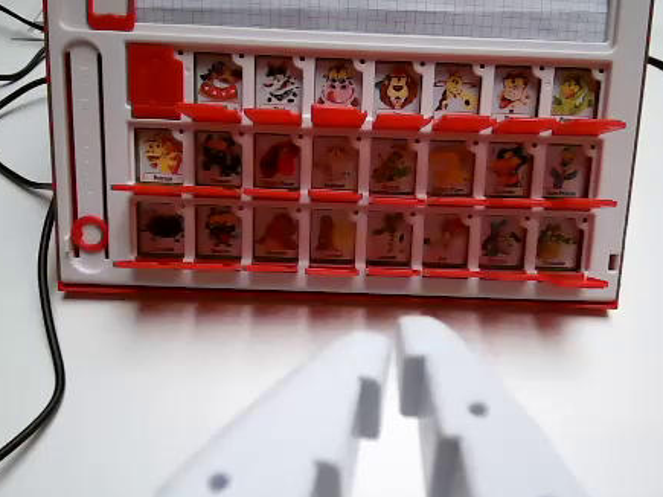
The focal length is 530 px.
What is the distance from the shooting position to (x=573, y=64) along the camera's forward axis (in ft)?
0.916

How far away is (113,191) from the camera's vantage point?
0.283 m

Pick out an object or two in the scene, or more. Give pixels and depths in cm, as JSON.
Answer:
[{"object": "red game board", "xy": [340, 125], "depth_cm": 27.3}]

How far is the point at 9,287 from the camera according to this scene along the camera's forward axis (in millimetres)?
297

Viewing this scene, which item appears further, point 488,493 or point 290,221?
point 290,221

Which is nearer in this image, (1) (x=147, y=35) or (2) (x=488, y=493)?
(2) (x=488, y=493)

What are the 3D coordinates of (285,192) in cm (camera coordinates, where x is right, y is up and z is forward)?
(-2.3, 2.9, 27.4)

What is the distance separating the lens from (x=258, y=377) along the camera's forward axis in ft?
0.874

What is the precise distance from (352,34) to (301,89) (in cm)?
3.8

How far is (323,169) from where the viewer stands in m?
0.289

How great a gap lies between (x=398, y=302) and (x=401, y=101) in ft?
0.362

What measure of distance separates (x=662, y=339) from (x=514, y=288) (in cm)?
8.5

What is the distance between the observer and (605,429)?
0.251m

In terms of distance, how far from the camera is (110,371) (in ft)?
0.874

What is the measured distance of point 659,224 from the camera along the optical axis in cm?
34.0

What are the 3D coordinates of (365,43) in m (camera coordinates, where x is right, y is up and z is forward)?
(0.017, 0.104, 0.275)

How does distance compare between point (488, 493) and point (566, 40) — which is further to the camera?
point (566, 40)

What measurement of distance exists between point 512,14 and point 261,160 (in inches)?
5.89
